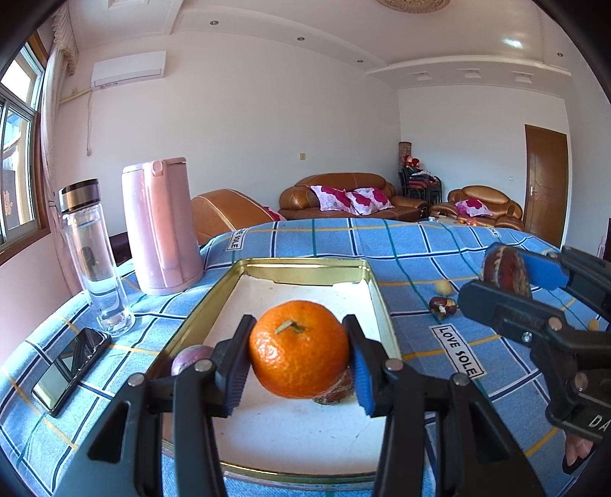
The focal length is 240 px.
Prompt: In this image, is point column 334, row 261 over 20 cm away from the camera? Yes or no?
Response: yes

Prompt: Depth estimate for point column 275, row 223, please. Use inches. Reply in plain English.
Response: Along the camera's viewing axis, point column 275, row 223 is 19.5 in out.

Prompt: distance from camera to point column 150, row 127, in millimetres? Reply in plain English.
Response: The camera sees point column 150, row 127 at a depth of 1693 mm.

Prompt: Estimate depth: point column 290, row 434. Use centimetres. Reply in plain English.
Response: The camera is separated from point column 290, row 434 by 14.1 cm.

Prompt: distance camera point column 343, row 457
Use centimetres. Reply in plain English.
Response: Point column 343, row 457 sits 11.9 cm from the camera.

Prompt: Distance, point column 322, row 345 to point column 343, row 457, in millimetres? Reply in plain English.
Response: A straight line from point column 322, row 345 to point column 343, row 457 would be 112 mm long.

